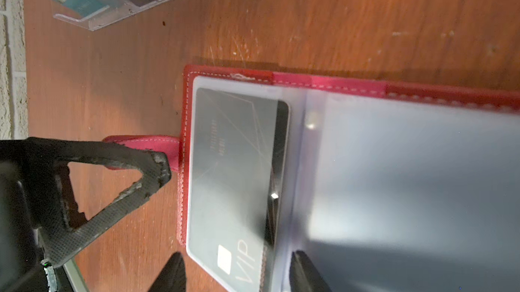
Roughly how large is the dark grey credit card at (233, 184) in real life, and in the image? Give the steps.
Physical span ≈ 8.6 cm
Endpoints: (223, 280), (243, 95)
Span in pixels = sqrt((243 - 223)^2 + (280 - 95)^2) = 186 px
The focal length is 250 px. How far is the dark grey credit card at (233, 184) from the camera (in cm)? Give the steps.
Depth = focal length * physical span / span in pixels = 250 * 8.6 / 186 = 11.6 cm
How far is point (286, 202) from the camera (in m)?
0.098
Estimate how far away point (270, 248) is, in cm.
10.4
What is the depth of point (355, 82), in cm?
8.6
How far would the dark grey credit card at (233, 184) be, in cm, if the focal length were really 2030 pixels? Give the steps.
Depth = focal length * physical span / span in pixels = 2030 * 8.6 / 186 = 93.9 cm
